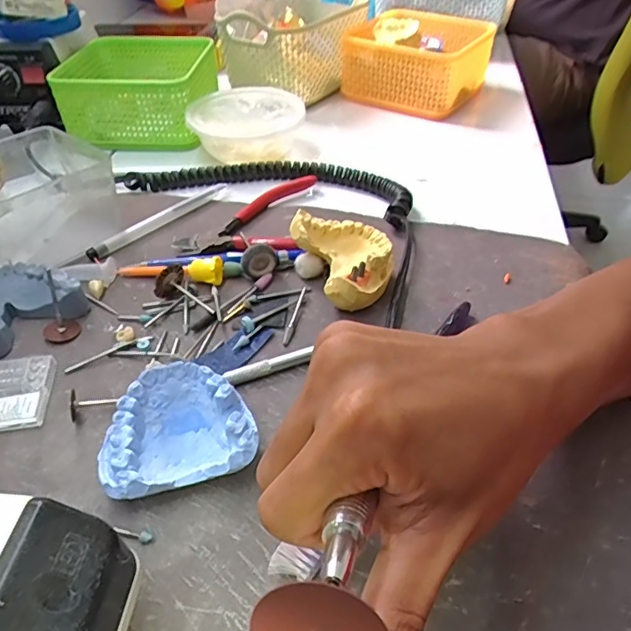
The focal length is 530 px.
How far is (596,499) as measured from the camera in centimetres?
24.1

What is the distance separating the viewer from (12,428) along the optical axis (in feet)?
0.89

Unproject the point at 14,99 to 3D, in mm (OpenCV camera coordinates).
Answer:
(-287, -206, 506)

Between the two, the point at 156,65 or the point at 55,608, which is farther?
the point at 156,65

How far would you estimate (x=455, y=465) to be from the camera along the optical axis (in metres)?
0.16

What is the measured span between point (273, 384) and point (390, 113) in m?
0.39

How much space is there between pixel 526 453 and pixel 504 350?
1.62 inches

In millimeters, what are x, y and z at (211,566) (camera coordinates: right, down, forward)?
(-43, 104, 220)

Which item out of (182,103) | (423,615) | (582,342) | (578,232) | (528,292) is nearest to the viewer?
(423,615)

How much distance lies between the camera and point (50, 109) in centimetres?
49.3

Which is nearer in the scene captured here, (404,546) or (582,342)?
(404,546)

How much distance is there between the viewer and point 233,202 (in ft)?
1.42

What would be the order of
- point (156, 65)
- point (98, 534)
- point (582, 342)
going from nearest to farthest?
point (98, 534) → point (582, 342) → point (156, 65)

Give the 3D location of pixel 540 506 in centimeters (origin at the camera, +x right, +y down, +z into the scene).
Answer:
(10.1, 8.6, 23.8)

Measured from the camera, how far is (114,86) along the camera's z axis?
1.537ft

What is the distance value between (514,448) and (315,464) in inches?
2.75

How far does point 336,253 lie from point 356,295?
0.04m

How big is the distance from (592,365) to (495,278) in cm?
14.9

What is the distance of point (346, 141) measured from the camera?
65.9 centimetres

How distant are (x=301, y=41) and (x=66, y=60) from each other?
226 millimetres

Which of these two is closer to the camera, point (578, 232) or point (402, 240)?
point (402, 240)

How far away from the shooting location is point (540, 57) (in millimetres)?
1253

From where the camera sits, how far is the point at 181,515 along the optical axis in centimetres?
23.7
